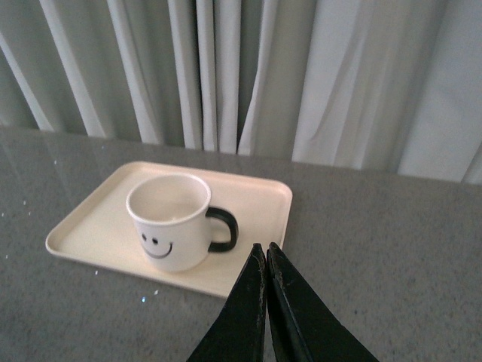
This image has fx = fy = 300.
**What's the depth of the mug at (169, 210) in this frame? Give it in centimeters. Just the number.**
39.2

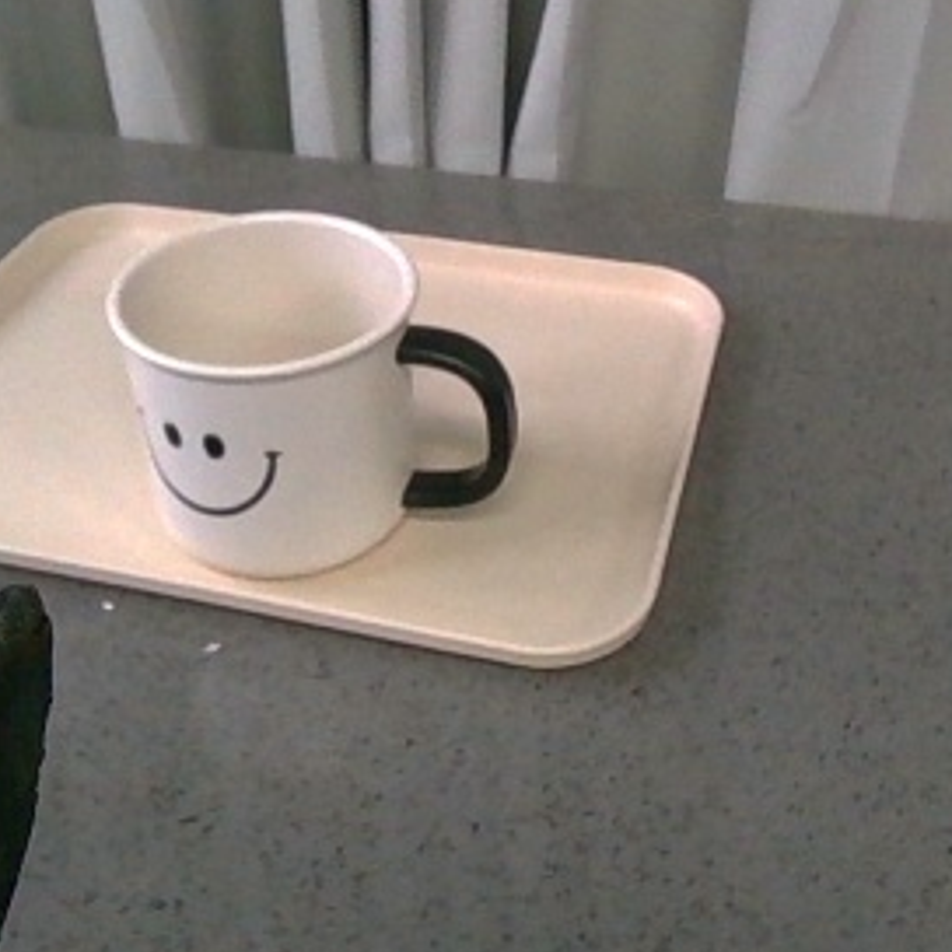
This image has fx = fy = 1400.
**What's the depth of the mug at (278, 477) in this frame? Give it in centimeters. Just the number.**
41.5

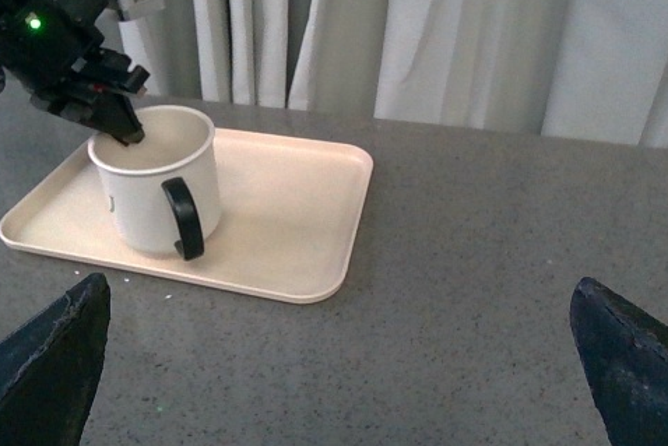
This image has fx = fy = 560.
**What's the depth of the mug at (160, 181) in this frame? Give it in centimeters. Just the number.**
39.6

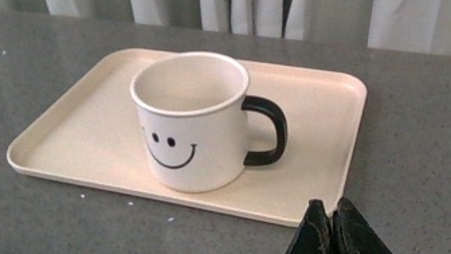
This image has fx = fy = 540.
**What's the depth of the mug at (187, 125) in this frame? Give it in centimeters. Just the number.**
39.8

